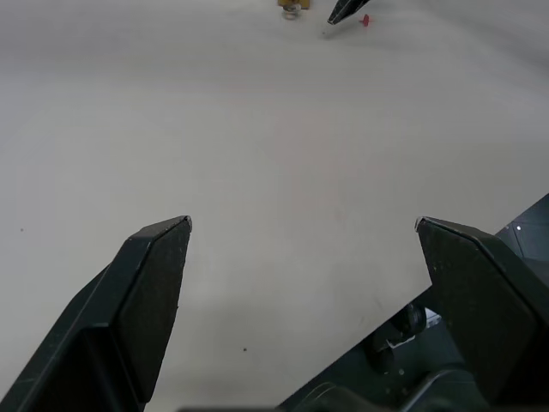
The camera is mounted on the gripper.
What's the depth of point (x=247, y=272) in this frame, in inches? No need to be exact.
About 5 inches from the camera.
Report the depth value at point (x=325, y=343). (in inches) No need to be exact.
Approximately 5 inches.
Which of point (x=171, y=269) and point (x=135, y=360) is at the greater distance from the camera?
Point (x=171, y=269) is the more distant one.
Which one is more in the foreground, point (x=475, y=323) or point (x=284, y=318)?
Point (x=475, y=323), I think.
